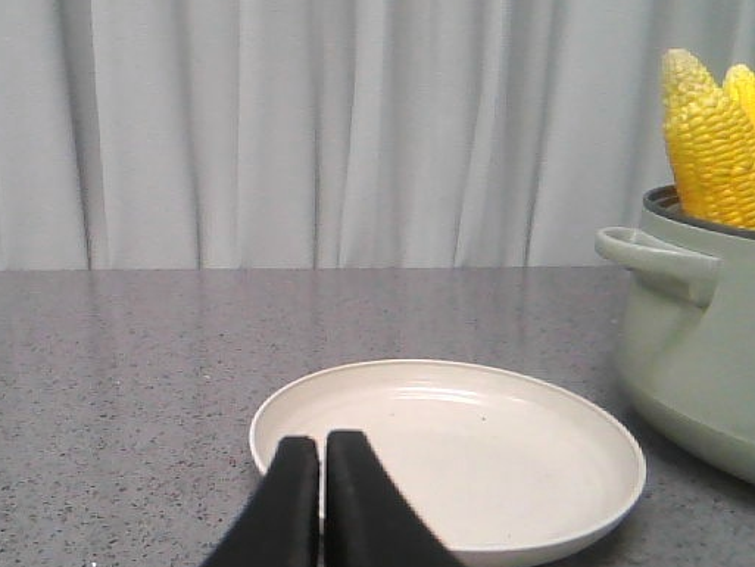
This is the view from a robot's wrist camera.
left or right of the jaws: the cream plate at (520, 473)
It's right for the cream plate at (520, 473).
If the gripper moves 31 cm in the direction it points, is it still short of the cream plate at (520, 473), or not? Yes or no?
No
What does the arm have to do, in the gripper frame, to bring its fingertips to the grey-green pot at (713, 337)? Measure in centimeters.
Move the gripper 19.7 cm to the right, 7.9 cm down and 22.3 cm forward.
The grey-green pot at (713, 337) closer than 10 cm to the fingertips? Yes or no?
No
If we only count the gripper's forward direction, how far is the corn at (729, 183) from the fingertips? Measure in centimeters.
Still 26.5 cm.
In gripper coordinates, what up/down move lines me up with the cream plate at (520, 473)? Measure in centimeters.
The up/down offset of the cream plate at (520, 473) from the tool axis, in the tool frame, is 15.3 cm down.
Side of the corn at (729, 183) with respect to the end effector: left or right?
Easy: right.
